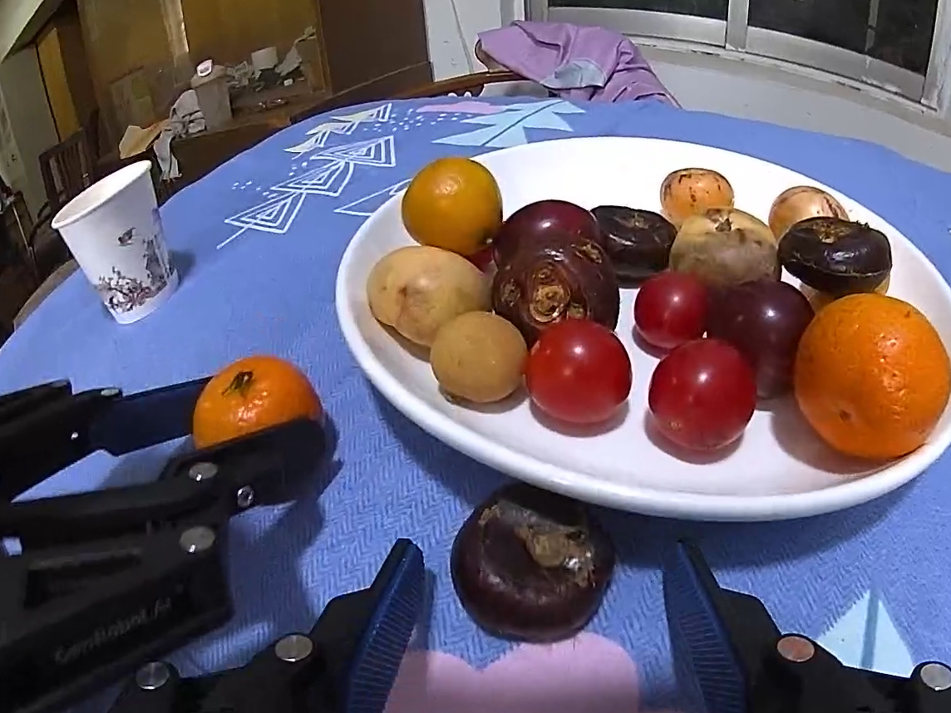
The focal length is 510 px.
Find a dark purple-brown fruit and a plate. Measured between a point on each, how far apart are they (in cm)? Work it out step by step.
Dark purple-brown fruit: pixel (533, 563), depth ≈ 11.6 cm
Plate: pixel (777, 473), depth ≈ 14.1 cm
Gap in the image plane ≈ 7.4 cm
Depth gap = 14.1 - 11.6 = 2.5 cm
Distance = √(gap in the image plane² + depth gap²) = √(7.4² + 2.5²) = 7.8 cm
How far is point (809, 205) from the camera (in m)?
0.204
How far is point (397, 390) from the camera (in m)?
0.127
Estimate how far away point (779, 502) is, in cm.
10.3
